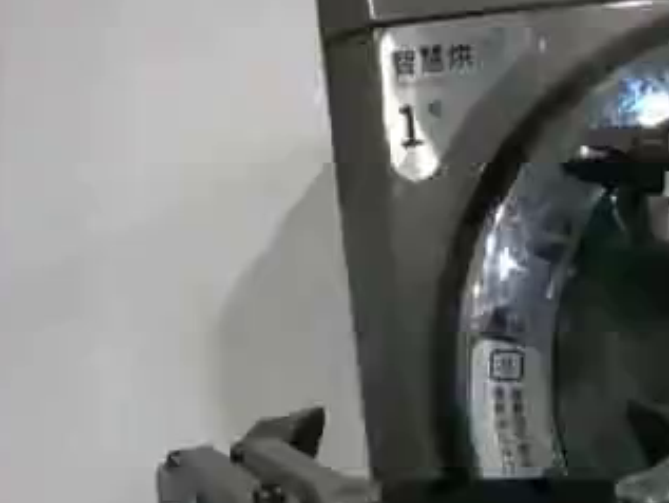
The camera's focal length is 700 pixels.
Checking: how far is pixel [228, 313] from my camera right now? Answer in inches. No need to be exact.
43

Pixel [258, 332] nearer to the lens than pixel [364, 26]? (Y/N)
N

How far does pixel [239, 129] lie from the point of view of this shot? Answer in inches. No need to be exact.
45

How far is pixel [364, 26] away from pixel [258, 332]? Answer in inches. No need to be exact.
24

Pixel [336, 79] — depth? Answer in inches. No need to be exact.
22

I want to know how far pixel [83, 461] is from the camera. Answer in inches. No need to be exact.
44

